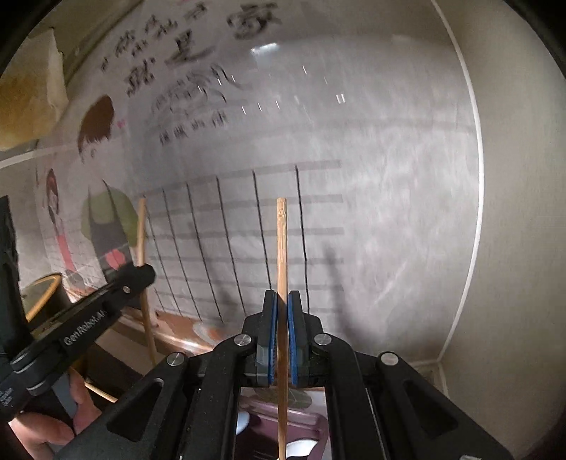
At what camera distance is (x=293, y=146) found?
0.18 metres

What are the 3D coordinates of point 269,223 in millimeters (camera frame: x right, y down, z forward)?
(-12, -16, 212)

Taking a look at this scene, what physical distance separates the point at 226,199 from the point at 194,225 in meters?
0.06

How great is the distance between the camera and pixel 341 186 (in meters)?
0.18

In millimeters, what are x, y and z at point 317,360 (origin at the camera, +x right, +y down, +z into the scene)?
(13, 45, 72)

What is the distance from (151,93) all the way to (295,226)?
9.72 inches

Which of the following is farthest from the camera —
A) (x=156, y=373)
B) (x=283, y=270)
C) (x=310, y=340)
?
(x=283, y=270)

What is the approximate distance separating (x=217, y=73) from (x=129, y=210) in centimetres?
22.4

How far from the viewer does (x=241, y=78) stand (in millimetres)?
166

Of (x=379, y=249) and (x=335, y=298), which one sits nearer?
(x=379, y=249)

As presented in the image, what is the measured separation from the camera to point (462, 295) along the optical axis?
0.583 ft

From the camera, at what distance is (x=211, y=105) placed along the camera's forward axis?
183 millimetres

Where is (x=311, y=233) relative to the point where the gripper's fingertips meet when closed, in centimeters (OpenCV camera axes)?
(2.7, -4.3, 7.5)

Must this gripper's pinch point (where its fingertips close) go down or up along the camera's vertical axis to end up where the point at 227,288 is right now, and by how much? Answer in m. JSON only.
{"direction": "down", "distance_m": 0.023}

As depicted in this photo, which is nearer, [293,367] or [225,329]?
[293,367]

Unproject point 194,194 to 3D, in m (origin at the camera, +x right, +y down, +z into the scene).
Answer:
(-0.096, -0.051, 0.223)

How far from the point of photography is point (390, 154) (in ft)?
0.52

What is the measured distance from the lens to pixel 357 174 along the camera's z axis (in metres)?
0.17

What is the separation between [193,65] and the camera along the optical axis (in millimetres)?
169

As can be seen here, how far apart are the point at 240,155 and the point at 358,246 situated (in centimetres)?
14.1

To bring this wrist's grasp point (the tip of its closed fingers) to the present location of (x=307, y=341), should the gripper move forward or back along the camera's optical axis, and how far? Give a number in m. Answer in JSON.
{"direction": "back", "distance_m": 0.050}

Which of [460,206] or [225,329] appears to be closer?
[460,206]

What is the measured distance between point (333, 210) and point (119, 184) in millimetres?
302

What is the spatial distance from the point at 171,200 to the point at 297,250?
160 millimetres

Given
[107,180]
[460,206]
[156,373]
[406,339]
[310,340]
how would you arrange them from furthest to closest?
[107,180]
[406,339]
[460,206]
[310,340]
[156,373]

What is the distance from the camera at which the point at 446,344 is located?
0.20 m

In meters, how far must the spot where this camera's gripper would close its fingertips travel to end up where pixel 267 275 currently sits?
0.11
